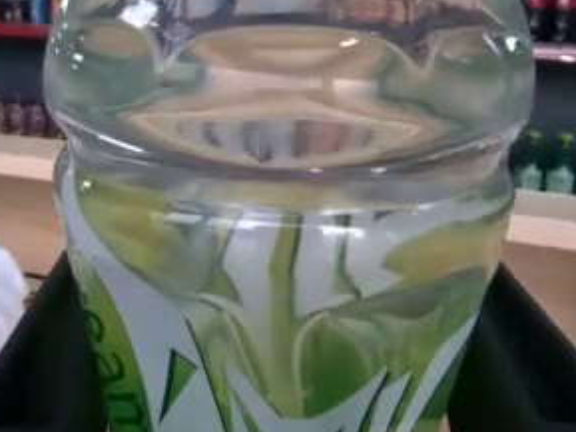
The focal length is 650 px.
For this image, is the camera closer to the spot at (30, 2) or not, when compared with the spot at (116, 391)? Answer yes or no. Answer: no
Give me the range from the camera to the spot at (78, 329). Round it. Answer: approx. 9 cm
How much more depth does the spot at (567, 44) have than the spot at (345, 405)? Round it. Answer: approx. 160 cm
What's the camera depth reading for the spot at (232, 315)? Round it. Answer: approx. 8 cm
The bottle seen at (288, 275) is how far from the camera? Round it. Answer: approx. 7 cm
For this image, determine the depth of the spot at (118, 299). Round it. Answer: approx. 8 cm
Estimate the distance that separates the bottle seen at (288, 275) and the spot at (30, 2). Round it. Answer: approx. 205 cm
